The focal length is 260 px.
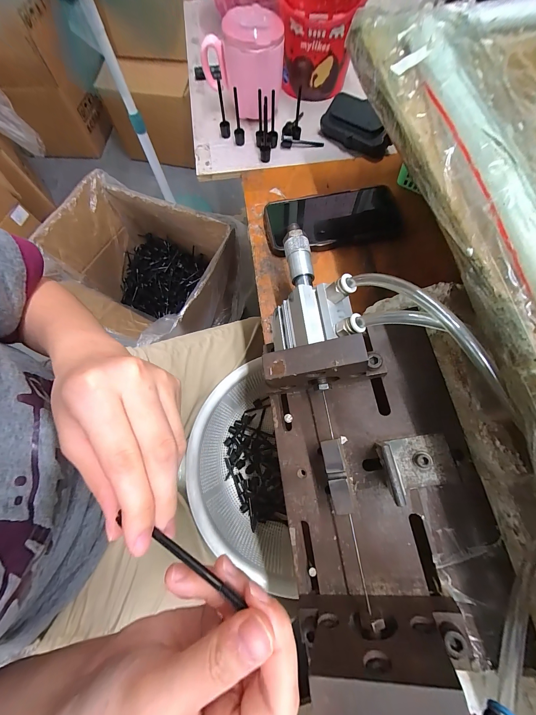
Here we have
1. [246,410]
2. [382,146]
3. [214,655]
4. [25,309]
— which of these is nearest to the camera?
[214,655]

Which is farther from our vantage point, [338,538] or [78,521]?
[78,521]

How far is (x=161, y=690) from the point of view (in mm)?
105

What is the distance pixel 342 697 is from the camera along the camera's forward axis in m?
0.125

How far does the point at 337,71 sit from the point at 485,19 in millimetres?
229

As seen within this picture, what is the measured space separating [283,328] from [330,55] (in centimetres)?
42.5

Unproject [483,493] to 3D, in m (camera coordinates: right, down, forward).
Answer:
(0.152, 0.096, 0.181)

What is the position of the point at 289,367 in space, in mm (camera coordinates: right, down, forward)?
(15, 7, 176)

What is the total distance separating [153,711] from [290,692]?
55 mm

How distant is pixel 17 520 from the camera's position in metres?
0.167

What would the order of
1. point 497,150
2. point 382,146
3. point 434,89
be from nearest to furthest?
point 497,150 < point 434,89 < point 382,146

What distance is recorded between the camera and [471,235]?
150 millimetres

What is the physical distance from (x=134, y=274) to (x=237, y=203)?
0.681m

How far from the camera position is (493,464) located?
195 mm

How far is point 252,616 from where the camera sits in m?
0.111

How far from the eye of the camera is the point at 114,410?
128mm

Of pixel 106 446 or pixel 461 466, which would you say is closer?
pixel 106 446

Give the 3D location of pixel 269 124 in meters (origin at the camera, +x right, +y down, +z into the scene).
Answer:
(0.002, -0.363, 0.400)

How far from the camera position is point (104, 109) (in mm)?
1211

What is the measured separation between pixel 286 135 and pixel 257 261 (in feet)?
0.702

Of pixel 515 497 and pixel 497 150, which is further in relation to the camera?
pixel 515 497

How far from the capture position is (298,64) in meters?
0.375

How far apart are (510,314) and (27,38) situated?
185.5 cm
